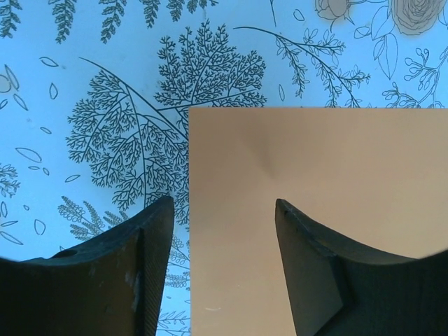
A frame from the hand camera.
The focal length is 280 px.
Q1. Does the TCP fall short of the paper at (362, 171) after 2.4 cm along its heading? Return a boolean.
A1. True

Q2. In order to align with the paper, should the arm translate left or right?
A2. It's right for the paper.

